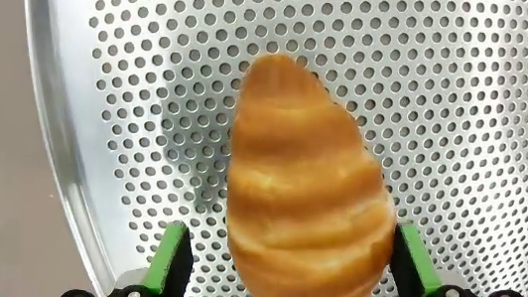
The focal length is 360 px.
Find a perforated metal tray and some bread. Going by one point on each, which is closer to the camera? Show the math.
Perforated metal tray: pixel (444, 8), depth: about 14.4 cm
Bread: pixel (312, 221), depth: about 11.8 cm
Comparison: 11.8 < 14.4
Answer: bread
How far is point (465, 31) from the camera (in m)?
0.15
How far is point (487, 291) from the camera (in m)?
0.19
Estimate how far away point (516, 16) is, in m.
0.15
